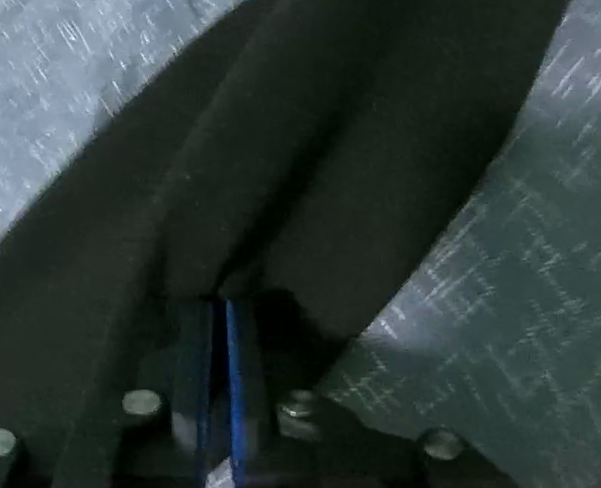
Operator: Range to the point at (229, 42), in centimetres?
Robot: Approximately 16.6 cm.
Operator: From the camera's point of view, is the point at (561, 306) more than 8.8 cm away? Reply YES or NO.
Robot: YES.
Operator: Which would the camera see as farther away: the point at (111, 469) or the point at (196, 157)?
Robot: the point at (196, 157)
Operator: What's the depth of the point at (501, 220) in this frame, in centimetres?
Robot: Maybe 12.8 cm.
Operator: distance from camera to the point at (257, 257), in centimetres?
Robot: About 13.7 cm from the camera.
Operator: Let me know the depth of the point at (123, 28). Report lengths in centimetres.
Robot: Around 22.1 cm.
